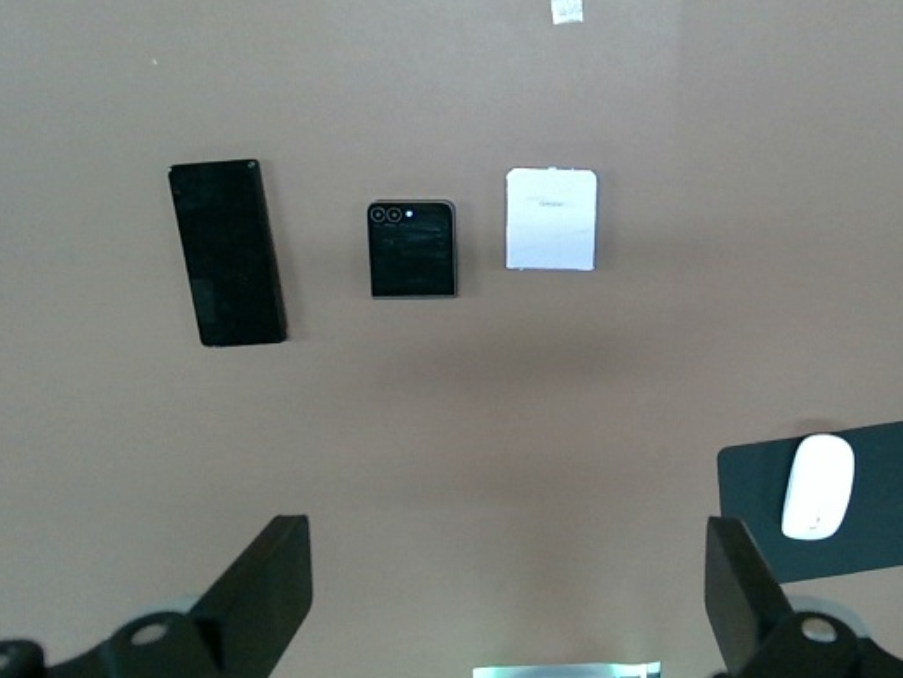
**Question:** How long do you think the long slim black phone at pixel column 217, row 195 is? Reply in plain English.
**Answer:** Around 15.5 centimetres, longest side.

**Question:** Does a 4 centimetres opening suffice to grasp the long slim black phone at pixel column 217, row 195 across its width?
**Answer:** no

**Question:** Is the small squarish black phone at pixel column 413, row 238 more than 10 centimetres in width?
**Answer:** no

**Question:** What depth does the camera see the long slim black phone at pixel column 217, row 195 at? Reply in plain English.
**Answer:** 54.9 centimetres.

